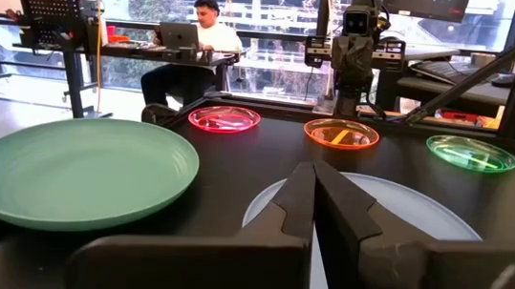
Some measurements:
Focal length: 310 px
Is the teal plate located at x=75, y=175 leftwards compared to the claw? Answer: yes
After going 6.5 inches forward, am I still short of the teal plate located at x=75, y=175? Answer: yes
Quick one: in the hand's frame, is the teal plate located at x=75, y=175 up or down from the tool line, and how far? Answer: 6.1 inches down
